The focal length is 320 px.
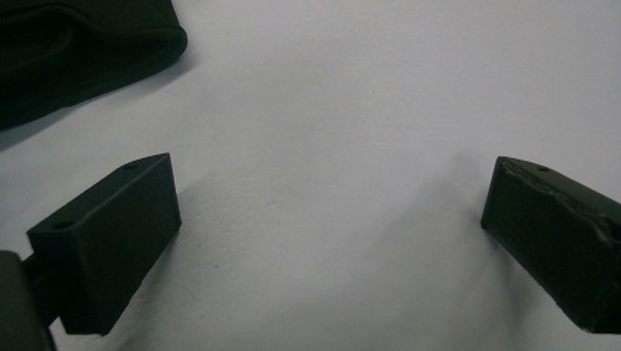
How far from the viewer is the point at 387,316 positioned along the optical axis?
0.087 m

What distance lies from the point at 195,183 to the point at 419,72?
0.093 metres

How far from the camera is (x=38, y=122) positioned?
11.0 centimetres

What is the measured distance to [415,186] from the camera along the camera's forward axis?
0.104 meters

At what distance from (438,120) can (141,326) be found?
4.49 inches

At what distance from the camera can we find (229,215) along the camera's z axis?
0.098m

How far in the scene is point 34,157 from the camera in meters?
0.104

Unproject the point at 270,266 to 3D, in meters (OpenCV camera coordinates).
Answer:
(-0.012, 0.026, 0.092)

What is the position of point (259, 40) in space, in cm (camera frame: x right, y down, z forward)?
(-2.0, -5.5, 12.8)

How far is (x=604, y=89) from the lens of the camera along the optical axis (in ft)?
0.401

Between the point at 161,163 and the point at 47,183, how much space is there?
5.3cm

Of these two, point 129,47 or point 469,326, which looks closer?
point 469,326

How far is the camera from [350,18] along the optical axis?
13.5 centimetres

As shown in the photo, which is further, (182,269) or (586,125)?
(586,125)

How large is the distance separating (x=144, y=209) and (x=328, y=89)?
76mm

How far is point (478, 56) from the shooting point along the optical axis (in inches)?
5.05

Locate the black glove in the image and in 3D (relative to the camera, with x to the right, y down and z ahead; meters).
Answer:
(72, 50), at (-0.079, -0.041, 0.104)

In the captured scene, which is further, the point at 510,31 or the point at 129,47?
the point at 510,31
